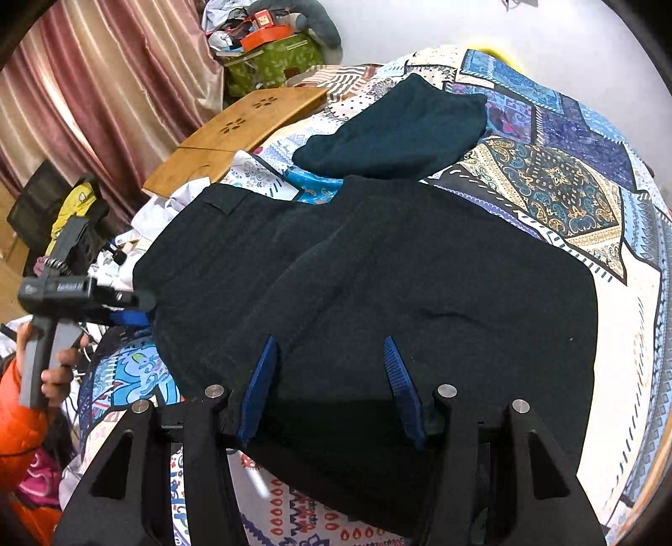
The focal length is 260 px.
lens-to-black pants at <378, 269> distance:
153 mm.
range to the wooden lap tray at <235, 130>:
541 mm.
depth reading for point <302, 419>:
105 mm.
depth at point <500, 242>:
144 mm.
